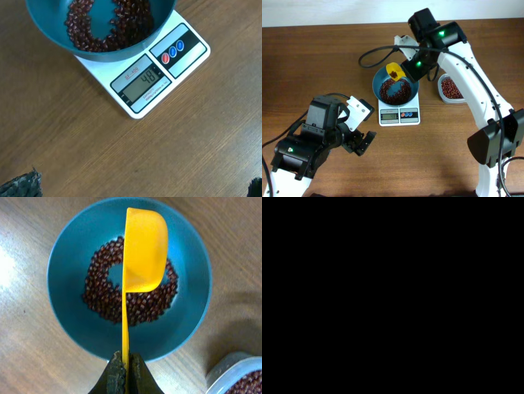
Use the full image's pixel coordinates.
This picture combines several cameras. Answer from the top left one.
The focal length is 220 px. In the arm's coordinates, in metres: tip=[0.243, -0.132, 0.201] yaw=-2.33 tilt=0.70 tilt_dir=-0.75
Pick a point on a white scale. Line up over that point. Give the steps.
White scale: at (161, 74)
Going straight down, the gripper lands at: (148, 172)
Gap right in the picture ~ 0.019 m
Gap up in the picture ~ 0.132 m
Picture right, in the arm's axes = (cos(yaw), sin(yaw)) = (cos(-2.33), sin(-2.33)) = (-0.688, -0.725)
Picture up, in the arm's axes = (-sin(yaw), cos(yaw)) = (0.725, -0.688)
Move = gap right * picture right + gap up * picture up = 0.019 * (-0.688, -0.725) + 0.132 * (0.725, -0.688) = (0.083, -0.105) m
Target = tip + move = (0.243, -0.132) + (0.083, -0.105) = (0.326, -0.237) m
Length of the move = sqrt(0.083**2 + (-0.105)**2) = 0.134 m
Lined up to begin with (within 0.02 m)? 0.134 >= 0.02, so no
